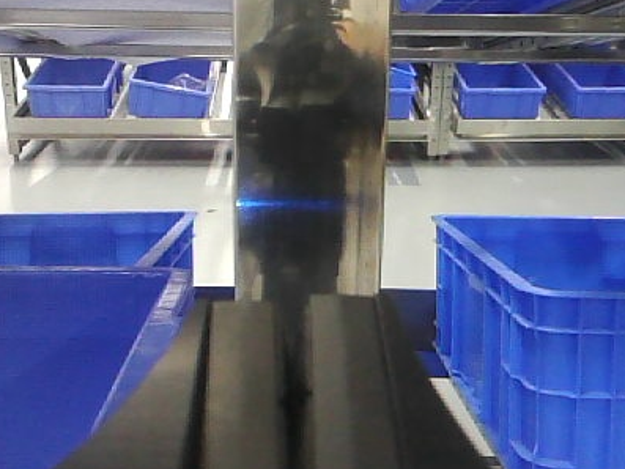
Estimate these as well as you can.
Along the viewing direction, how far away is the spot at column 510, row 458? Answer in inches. Approx. 24.7 inches.
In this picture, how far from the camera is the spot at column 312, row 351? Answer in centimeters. Approx. 10.2 centimeters.
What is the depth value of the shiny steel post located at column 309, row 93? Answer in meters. Approx. 0.257 meters.
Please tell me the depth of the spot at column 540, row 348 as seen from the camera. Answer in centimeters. Approx. 57.7 centimeters.
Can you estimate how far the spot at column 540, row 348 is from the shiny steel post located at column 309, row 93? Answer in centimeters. Approx. 38.1 centimeters.
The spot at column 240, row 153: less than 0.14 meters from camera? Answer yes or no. No.
